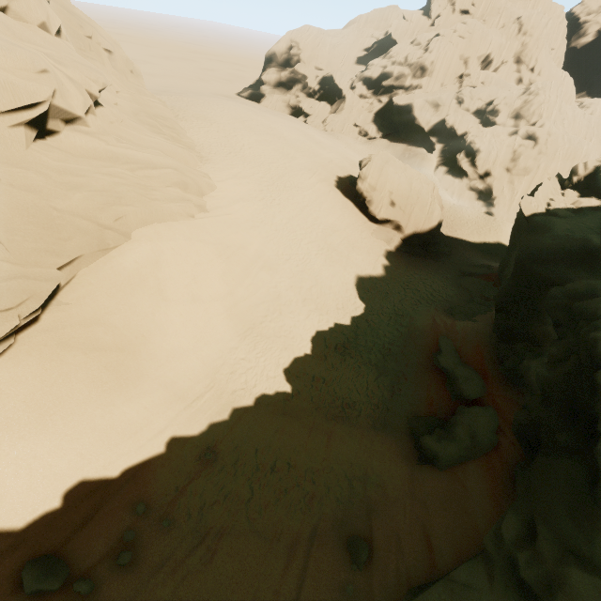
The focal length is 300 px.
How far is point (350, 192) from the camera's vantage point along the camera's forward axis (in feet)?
100

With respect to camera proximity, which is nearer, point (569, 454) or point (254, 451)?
point (569, 454)

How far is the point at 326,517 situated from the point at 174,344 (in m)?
8.43

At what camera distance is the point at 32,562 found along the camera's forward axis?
644 cm

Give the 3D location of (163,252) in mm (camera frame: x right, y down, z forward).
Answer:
(-6195, -2193, 13625)

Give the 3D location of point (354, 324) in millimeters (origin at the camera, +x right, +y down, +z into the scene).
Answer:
(3288, 1458, 18297)

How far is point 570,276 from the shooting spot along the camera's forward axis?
12.2 m

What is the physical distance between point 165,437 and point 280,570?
5.06 meters

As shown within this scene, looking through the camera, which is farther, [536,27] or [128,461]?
[536,27]

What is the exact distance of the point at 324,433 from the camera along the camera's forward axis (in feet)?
40.0

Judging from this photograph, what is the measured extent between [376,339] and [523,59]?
6752 centimetres

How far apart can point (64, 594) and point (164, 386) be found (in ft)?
18.5

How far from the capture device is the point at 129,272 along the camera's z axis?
39.4 feet

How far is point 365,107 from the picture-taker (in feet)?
193

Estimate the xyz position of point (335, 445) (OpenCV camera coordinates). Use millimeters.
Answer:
(1376, 5669, 11742)

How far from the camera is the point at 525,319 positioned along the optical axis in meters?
14.4

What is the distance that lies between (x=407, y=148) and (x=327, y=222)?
35.7m

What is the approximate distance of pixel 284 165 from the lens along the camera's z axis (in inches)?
1107

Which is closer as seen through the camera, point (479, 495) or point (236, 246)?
point (479, 495)

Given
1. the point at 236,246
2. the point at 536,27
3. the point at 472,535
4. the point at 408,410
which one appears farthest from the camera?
the point at 536,27

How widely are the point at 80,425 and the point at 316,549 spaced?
24.3ft

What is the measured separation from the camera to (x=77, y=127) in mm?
12875

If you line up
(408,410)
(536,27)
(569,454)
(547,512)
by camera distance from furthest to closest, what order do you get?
1. (536,27)
2. (408,410)
3. (569,454)
4. (547,512)
